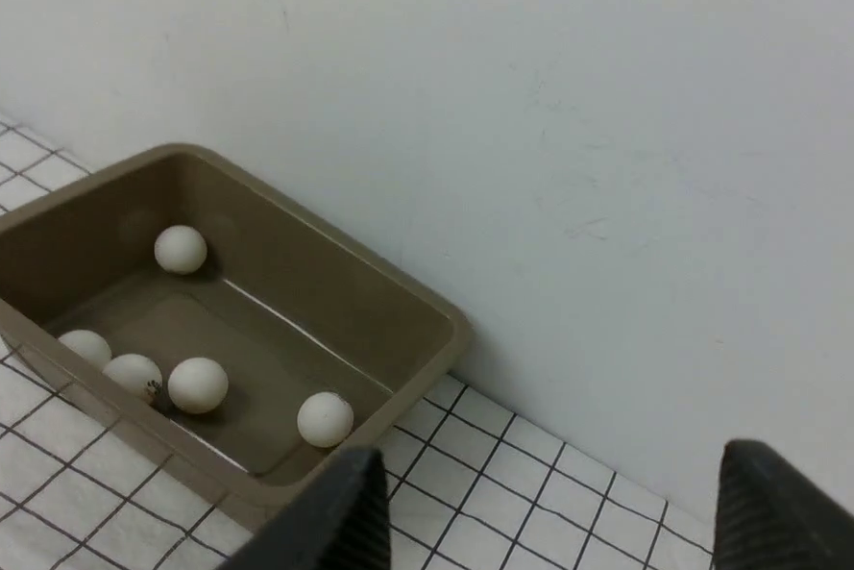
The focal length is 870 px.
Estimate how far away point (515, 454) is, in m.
0.695
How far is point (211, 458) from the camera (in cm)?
50.9
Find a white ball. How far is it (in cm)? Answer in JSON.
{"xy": [198, 384], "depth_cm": 61.9}
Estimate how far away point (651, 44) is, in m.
0.520
